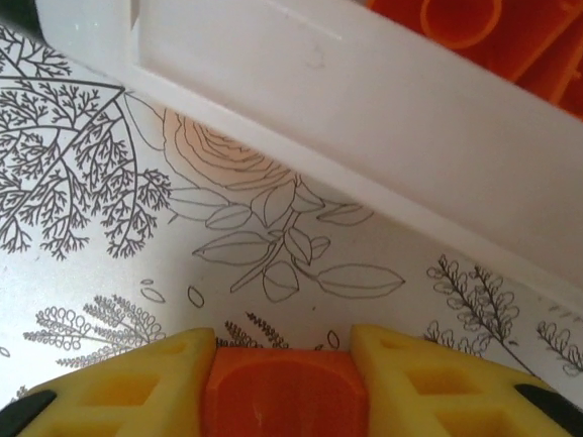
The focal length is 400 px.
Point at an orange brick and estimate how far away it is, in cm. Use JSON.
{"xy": [283, 404], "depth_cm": 8.0}
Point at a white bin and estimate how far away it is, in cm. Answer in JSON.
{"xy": [356, 94], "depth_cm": 5.1}
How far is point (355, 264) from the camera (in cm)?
9.4
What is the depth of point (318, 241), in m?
0.09
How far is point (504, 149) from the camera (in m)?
0.05
